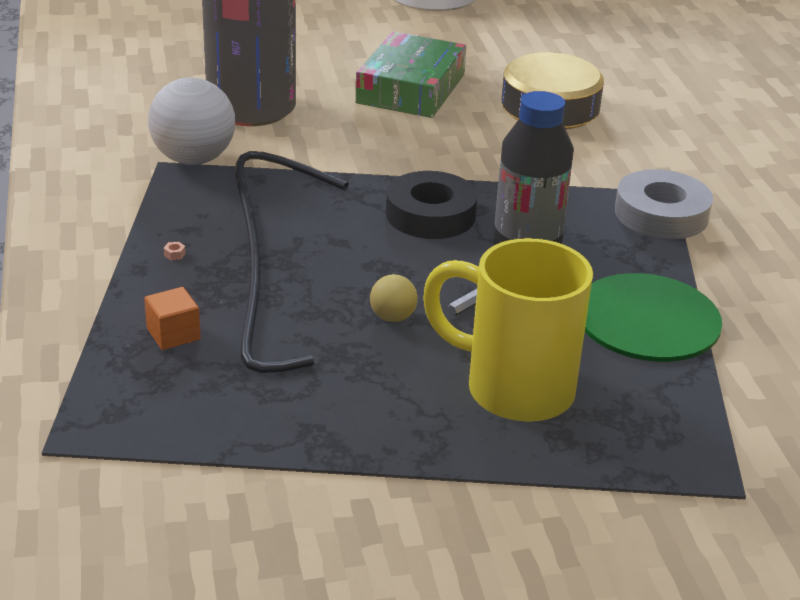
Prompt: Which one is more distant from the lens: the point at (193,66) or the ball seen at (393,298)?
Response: The point at (193,66).

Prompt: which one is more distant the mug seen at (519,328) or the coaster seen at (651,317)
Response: The coaster.

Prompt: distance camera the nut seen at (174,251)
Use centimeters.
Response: 95.2 centimeters.

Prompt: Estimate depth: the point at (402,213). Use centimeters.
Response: 98.9 centimeters.

